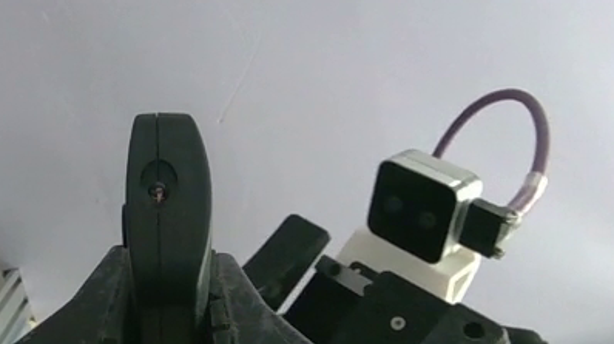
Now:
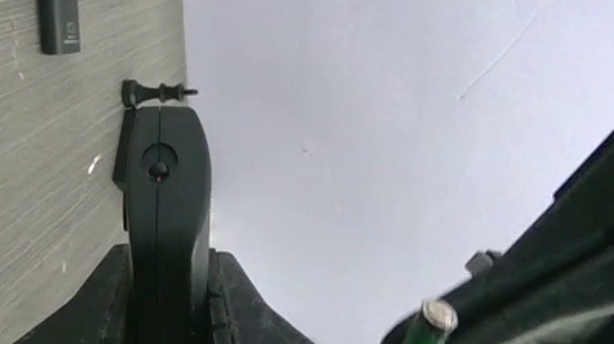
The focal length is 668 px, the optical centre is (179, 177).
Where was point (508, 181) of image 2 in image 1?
[280, 185]
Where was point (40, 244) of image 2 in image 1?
out of view
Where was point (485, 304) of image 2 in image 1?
moved
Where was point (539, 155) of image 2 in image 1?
[298, 155]
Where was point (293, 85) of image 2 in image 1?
[69, 141]
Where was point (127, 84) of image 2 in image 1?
out of view
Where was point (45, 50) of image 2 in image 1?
out of view
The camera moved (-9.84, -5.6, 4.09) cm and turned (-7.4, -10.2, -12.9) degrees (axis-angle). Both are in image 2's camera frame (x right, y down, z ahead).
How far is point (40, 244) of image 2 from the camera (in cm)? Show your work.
Same point in image 1: out of view, so can't triangulate
Estimated depth: about 44.4 cm
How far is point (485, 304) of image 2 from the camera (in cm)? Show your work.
Same point in image 1: it moved, so can't triangulate
Estimated depth: about 19.3 cm
